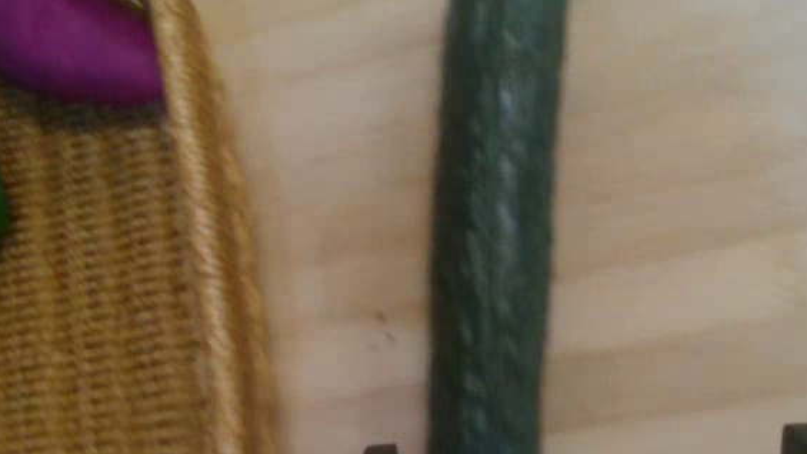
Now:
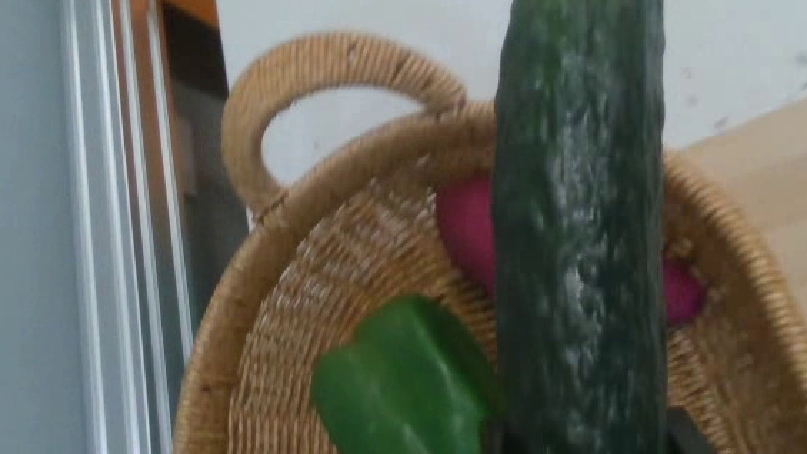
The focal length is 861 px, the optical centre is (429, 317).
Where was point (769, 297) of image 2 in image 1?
[160, 29]
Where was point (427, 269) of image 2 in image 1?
out of view
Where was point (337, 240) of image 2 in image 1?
out of view
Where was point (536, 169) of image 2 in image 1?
out of view
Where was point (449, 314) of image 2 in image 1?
out of view
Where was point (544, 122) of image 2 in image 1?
out of view
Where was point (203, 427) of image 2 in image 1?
out of view
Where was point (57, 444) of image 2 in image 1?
out of view
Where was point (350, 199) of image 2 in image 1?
out of view
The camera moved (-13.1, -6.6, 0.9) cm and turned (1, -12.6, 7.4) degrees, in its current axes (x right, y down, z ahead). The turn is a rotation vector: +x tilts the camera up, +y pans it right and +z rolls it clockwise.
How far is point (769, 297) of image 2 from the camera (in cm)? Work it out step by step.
Same point in image 1: (160, 29)
Lens distortion: small
Without the rotation = (160, 29) rotated by (-1, 12.6, -7.4) degrees = (326, 82)
Shift in x = 326 - 769 = -443 px
Pixels from centre = 326 - 429 = -103 px
Depth = (focal length * move right - pixels from centre * move ahead) / shift = (861 * (-13.1) - (-103) * 0.9) / (-443) = (-11279.1 - (-92.7)) / (-443) = -11186.4 / (-443) = 25.3 cm
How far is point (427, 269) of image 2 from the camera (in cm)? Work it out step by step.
Same point in image 1: out of view, so can't triangulate
Depth by eye ~ 39.9 cm
